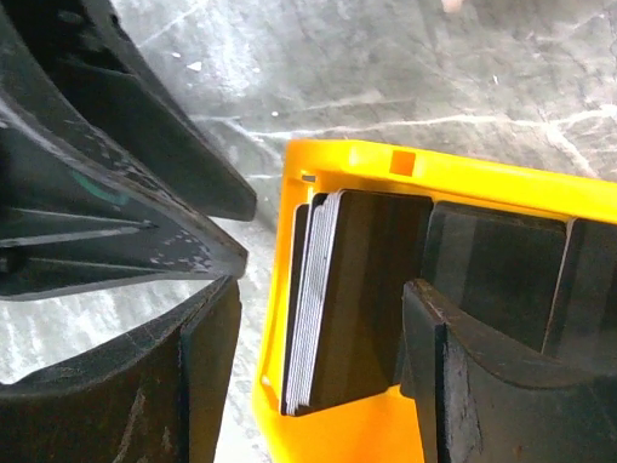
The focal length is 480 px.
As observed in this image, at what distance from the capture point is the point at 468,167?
0.133m

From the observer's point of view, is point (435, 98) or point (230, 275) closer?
point (230, 275)

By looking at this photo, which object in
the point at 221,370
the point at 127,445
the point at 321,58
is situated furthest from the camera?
the point at 321,58

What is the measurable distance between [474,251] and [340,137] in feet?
0.263

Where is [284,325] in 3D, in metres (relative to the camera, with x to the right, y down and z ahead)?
(-0.010, 0.039, 0.199)

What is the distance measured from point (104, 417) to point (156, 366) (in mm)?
19

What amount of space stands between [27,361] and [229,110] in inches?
7.99

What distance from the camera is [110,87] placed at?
0.162 m

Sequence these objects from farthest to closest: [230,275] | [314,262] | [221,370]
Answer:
[314,262] → [230,275] → [221,370]

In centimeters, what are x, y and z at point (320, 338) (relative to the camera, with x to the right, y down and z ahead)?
(0.5, 4.0, 17.9)

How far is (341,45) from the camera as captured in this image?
214 millimetres

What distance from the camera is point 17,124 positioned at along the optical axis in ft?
0.359

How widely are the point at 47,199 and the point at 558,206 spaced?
143mm

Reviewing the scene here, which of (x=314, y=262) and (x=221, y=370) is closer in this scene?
(x=221, y=370)

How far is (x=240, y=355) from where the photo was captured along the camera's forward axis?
24.9cm

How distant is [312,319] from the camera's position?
179 mm

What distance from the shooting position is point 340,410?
19.5 centimetres

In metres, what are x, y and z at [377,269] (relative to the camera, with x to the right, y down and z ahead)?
(0.027, 0.015, 0.185)

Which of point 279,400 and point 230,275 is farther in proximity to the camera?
point 279,400

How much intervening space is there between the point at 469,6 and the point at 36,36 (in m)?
0.161

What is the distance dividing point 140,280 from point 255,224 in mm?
85

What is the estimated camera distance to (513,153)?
0.194m

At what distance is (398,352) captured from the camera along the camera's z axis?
0.666ft
